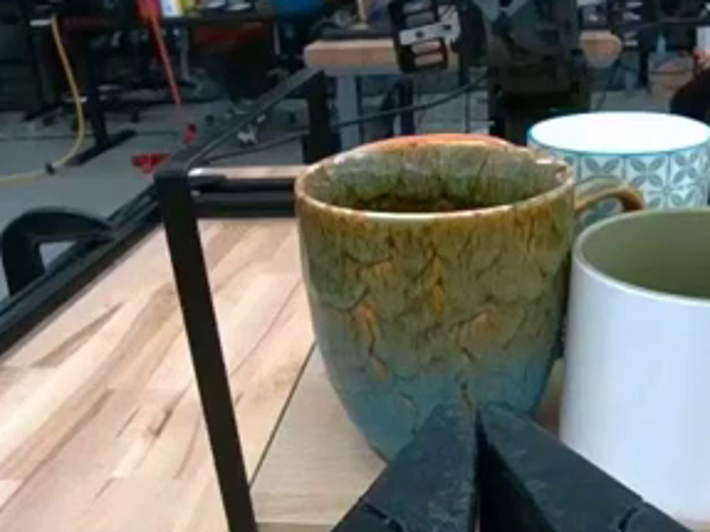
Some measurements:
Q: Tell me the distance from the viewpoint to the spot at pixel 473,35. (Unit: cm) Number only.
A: 56.8
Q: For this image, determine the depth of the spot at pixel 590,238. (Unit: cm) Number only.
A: 28.4
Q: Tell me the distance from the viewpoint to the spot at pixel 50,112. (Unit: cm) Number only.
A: 389.1
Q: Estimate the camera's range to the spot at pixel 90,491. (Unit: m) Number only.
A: 0.406
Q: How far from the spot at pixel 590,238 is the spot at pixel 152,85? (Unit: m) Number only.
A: 3.563
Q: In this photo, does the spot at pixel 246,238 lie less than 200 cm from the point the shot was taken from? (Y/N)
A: Y
